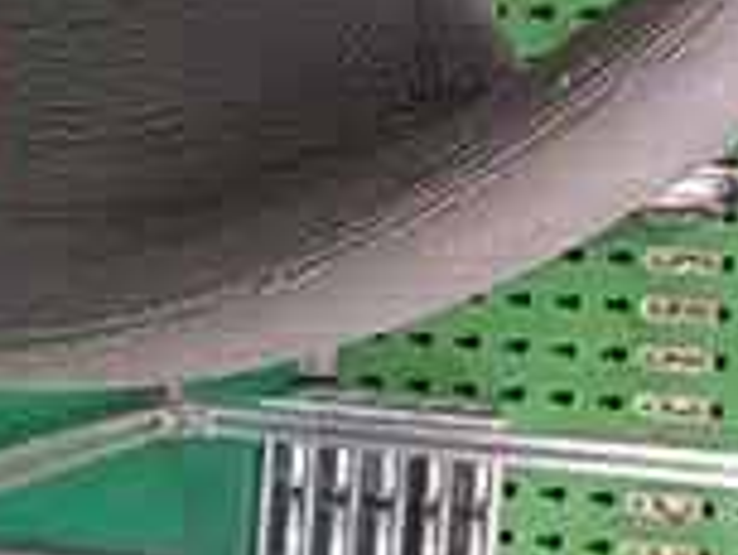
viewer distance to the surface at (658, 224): 41.9 inches
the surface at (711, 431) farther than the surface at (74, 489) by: 18.6 inches
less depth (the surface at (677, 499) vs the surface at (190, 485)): the surface at (190, 485)
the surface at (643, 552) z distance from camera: 42.1 inches
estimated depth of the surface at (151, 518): 28.0 inches
